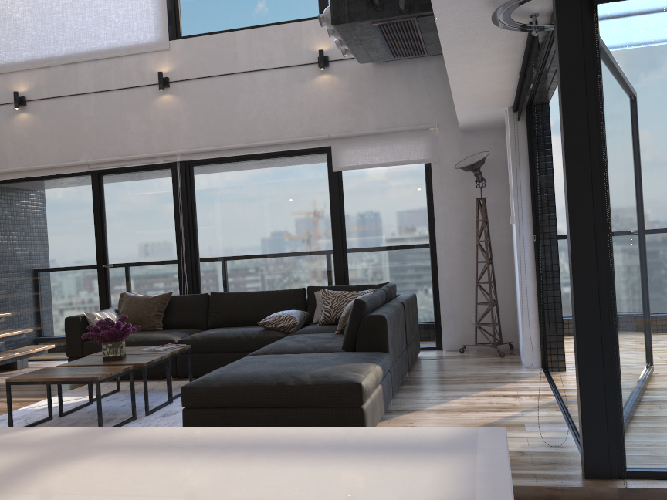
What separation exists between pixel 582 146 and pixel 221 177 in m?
4.77

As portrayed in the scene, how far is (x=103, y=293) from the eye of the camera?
734 cm

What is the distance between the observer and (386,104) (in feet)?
21.7

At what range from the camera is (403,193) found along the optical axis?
21.9ft

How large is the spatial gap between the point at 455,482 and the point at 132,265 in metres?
6.83

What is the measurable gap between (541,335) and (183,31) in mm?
4687

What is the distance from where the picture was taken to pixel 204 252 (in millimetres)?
7123

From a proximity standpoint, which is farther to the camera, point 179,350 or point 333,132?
point 333,132

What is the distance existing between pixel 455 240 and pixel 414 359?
130 cm

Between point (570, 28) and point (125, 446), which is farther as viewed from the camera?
point (570, 28)

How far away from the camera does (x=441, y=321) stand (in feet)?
21.4

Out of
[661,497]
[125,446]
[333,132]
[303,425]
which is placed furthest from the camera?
[333,132]

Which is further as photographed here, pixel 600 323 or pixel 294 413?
pixel 294 413

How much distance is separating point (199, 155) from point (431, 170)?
2.36 meters

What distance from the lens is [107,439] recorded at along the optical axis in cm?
119

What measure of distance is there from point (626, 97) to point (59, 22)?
6406 mm

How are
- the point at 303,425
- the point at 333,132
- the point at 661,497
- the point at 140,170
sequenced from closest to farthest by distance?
the point at 661,497 → the point at 303,425 → the point at 333,132 → the point at 140,170

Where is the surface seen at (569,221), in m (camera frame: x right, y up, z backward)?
(0.98, 0.12, -2.86)

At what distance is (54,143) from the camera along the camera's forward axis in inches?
291

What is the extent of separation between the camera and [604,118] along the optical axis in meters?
2.86

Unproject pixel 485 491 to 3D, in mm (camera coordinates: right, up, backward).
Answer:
(186, -295, -838)

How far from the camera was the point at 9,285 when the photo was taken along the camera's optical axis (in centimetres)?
761

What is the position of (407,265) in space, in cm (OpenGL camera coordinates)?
(71, -15, -667)
